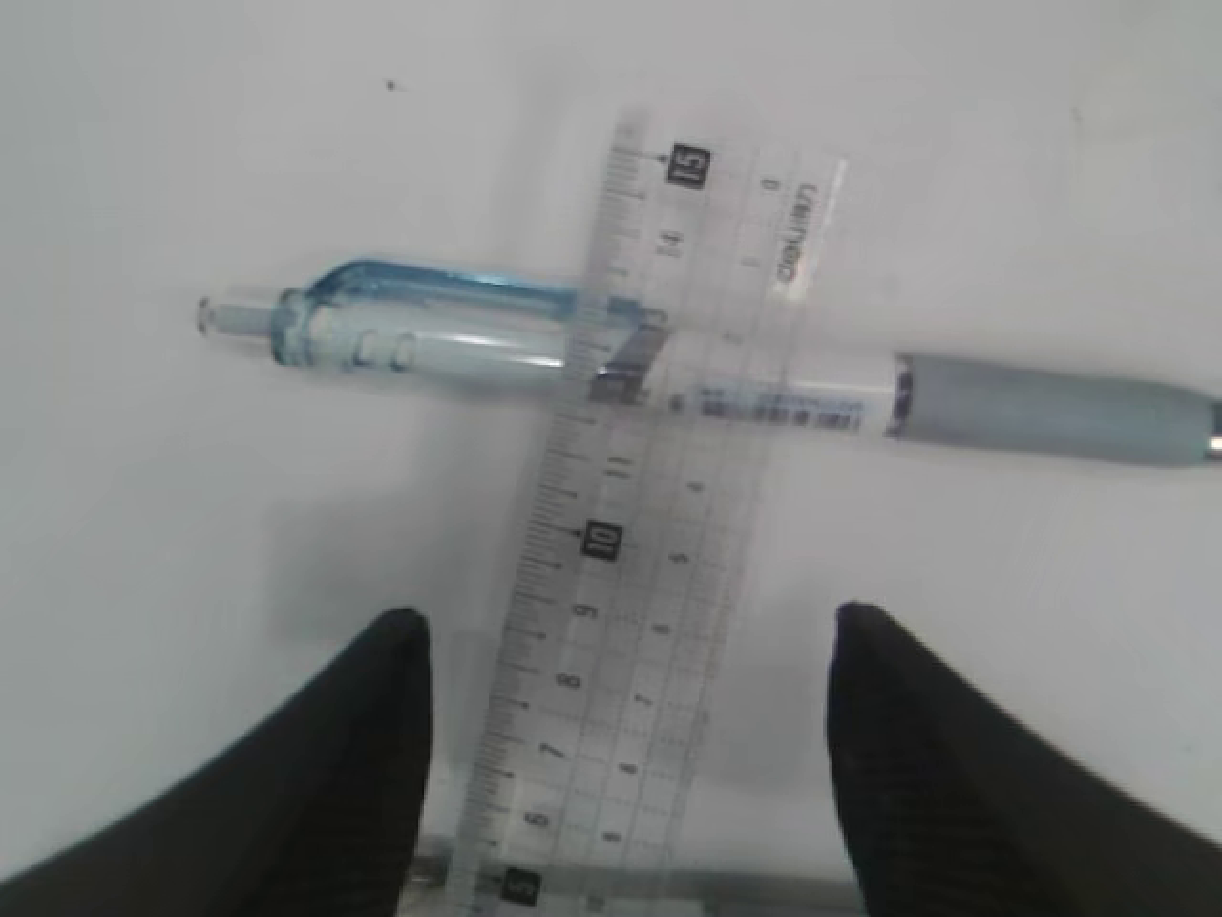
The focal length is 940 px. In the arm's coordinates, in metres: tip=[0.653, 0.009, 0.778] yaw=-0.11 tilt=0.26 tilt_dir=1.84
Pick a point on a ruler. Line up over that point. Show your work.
Ruler: pixel (631, 575)
Where the gripper would land: (636, 643)
Gap right in the picture: about -0.001 m
Gap up in the picture: about 0.010 m
Picture right, in the arm's axes = (cos(yaw), sin(yaw)) = (cos(-0.11), sin(-0.11)) = (0.994, -0.110)
Picture up, in the arm's axes = (-sin(yaw), cos(yaw)) = (0.110, 0.994)
Move = gap right * picture right + gap up * picture up = -0.001 * (0.994, -0.110) + 0.010 * (0.110, 0.994) = (0.000, 0.010) m
Target = tip + move = (0.653, 0.009) + (0.000, 0.010) = (0.653, 0.019) m
Distance to move = sqrt(0.000^2 + 0.010^2) = 0.010 m
Already lined up (within 0.02 m)? 0.010 < 0.02, so yes
